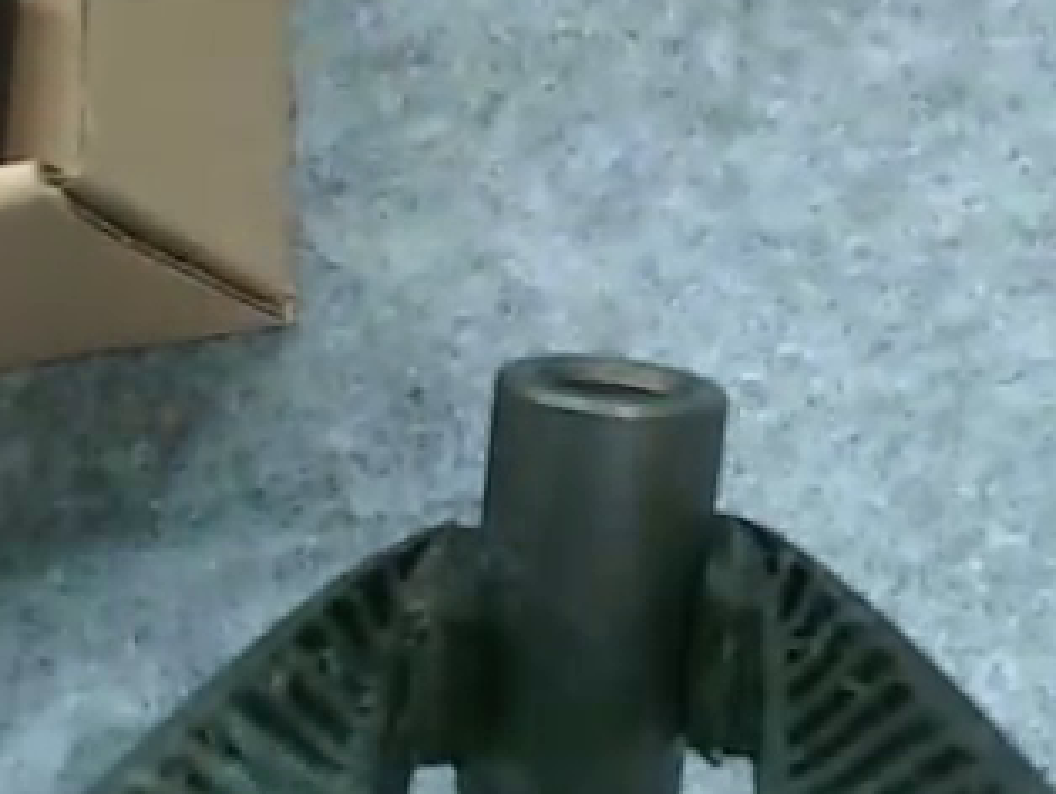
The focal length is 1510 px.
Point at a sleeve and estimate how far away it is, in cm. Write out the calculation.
Position in the image: (596, 472)
Endpoints: (501, 590), (691, 616)
Size in pixels = √((691 - 501)² + (616 - 590)²) = 192 px
Actual size ≈ 1.5 cm
Distance = focal length × actual size / size in pixels = 1510 × 1.5 / 192 = 11.8 cm
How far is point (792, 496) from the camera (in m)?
0.174
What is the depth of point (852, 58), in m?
0.188
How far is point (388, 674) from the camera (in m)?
0.104
